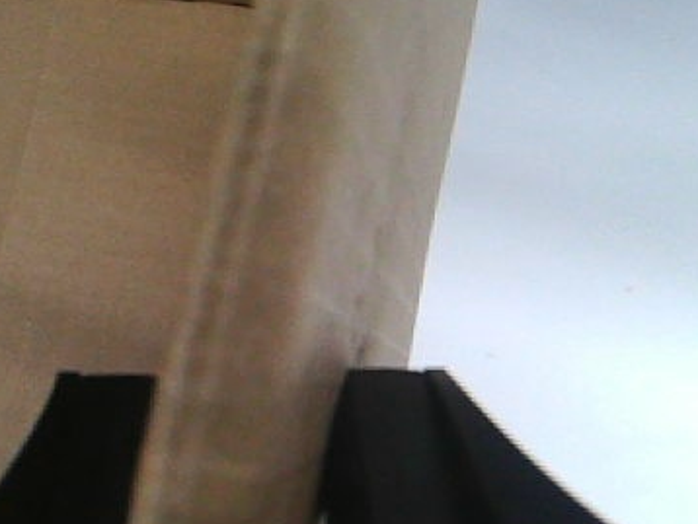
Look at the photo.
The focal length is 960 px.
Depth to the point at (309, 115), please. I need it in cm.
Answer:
Around 7.5 centimeters.
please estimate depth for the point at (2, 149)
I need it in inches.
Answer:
About 13.2 inches.
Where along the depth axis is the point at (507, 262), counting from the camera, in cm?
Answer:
50.9 centimeters or so.
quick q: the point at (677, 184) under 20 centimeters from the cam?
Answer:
No
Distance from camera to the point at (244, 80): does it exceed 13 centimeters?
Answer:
No
